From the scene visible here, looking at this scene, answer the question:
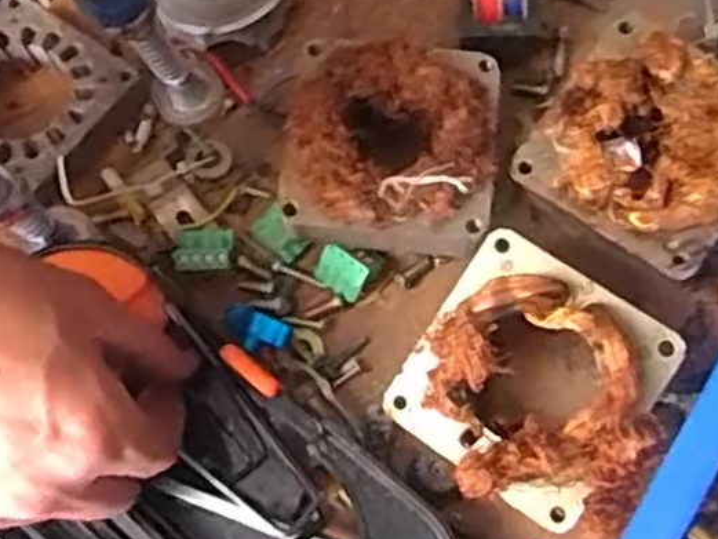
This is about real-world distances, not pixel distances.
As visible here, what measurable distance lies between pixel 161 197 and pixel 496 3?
0.159m

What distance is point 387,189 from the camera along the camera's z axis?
0.334 meters

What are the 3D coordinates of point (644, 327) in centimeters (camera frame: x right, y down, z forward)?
(10.0, 2.0, 31.6)

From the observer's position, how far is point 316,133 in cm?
34.1

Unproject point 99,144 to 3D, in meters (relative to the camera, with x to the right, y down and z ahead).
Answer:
(-0.109, -0.053, 0.397)

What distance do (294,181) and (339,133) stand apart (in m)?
0.025

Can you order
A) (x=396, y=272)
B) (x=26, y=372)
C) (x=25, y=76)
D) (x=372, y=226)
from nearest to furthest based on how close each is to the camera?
(x=26, y=372)
(x=372, y=226)
(x=396, y=272)
(x=25, y=76)

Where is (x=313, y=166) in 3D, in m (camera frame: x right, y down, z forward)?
(-0.017, -0.039, 0.342)

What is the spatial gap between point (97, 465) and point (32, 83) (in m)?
0.205

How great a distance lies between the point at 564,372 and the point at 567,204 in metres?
0.069

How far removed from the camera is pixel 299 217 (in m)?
0.348

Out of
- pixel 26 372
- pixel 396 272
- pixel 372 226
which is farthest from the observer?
pixel 396 272

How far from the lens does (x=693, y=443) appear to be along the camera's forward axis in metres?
0.264

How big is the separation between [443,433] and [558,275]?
7.1cm

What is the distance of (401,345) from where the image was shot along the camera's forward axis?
367 mm

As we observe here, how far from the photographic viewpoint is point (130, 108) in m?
0.398

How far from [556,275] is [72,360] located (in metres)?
0.165

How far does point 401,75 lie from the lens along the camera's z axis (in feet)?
1.167

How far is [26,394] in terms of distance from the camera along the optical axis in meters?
0.264

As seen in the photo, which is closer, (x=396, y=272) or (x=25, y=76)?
(x=396, y=272)

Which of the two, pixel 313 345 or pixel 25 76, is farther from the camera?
pixel 25 76

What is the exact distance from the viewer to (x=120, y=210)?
38.6 centimetres

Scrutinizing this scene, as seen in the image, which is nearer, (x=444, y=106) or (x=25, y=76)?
(x=444, y=106)
